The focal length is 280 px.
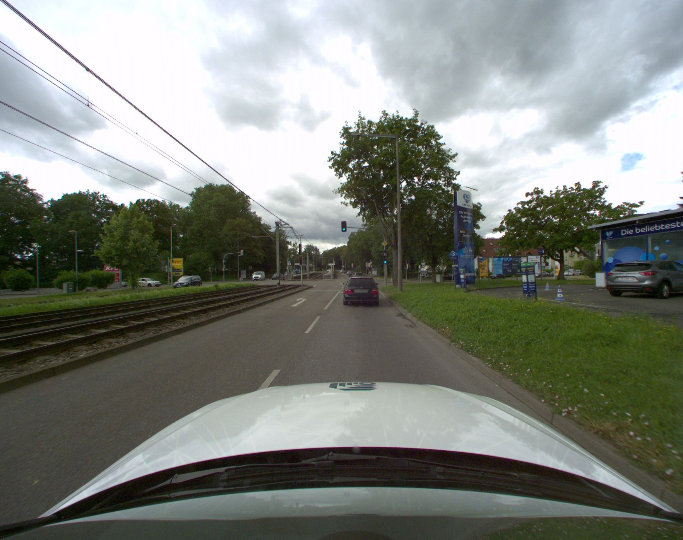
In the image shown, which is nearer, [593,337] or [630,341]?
[630,341]

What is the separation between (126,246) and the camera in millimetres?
30736

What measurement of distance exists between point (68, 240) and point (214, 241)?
23419 millimetres

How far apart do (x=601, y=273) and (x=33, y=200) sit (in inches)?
3290

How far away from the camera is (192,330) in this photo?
7.85m

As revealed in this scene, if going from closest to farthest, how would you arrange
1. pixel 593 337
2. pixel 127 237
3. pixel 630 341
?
1. pixel 630 341
2. pixel 593 337
3. pixel 127 237

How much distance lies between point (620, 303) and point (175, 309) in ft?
56.8

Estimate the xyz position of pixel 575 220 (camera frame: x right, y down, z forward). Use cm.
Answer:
(2106, -437, 2501)

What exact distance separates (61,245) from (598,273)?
71.1 metres

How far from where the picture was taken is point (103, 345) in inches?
232

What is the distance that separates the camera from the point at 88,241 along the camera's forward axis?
51640mm

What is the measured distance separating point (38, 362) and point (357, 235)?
75300 mm

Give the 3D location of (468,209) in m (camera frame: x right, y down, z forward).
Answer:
(9.86, -4.59, 21.82)

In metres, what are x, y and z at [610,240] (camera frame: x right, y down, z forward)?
(17.14, -1.86, 17.69)

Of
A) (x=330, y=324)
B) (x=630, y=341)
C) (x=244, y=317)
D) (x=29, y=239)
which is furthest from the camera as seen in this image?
(x=29, y=239)

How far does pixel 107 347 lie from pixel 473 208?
26.5 meters

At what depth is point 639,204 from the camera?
2442 centimetres

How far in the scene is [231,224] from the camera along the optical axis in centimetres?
7586

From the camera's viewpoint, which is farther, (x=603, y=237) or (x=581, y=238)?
(x=581, y=238)

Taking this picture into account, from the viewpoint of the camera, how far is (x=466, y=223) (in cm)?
2171

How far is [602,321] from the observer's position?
5571 mm

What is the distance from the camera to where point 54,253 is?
48943 millimetres
